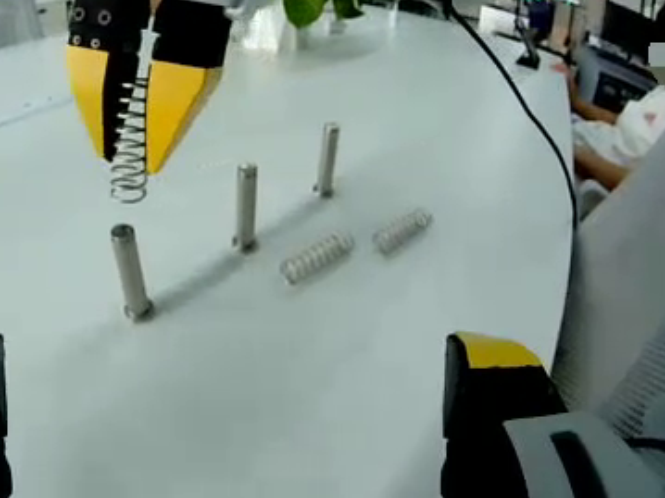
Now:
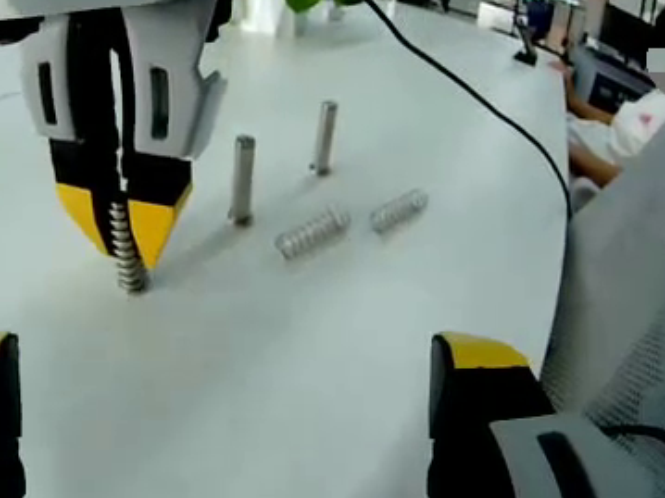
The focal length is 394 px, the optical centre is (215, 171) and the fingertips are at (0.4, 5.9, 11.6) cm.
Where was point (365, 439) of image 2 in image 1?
[379, 453]
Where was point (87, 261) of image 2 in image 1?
[93, 289]
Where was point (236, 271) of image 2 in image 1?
[241, 297]
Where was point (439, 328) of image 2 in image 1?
[454, 330]
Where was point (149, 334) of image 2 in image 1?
[154, 359]
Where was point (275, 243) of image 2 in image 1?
[279, 268]
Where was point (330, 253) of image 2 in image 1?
[335, 276]
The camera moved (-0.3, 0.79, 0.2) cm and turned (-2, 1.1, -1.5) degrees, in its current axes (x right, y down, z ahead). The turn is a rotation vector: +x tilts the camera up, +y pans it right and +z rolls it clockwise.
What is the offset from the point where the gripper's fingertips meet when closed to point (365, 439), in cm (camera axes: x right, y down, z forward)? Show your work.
Match in image 1: (379, 453)
Lens distortion: too large to triangulate
Depth by eye: about 12.6 cm
Right of the camera: about 6.2 cm
Down from the camera: about 11.1 cm
From the fingertips = (right, down, depth) - fingertips = (6.2, 11.1, 12.6) - (0.4, 5.9, 11.6) = (5.8, 5.2, 1.0) cm
Between the fingers? no
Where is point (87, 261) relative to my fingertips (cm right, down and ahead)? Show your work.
Match in image 1: (93, 289)
Lens distortion: too large to triangulate
Depth by eye: about 21.4 cm
Right of the camera: about -7.3 cm
Down from the camera: about 5.2 cm
From the fingertips = (right, down, depth) - fingertips = (-7.3, 5.2, 21.4) - (0.4, 5.9, 11.6) = (-7.7, -0.7, 9.8) cm
Between the fingers? no
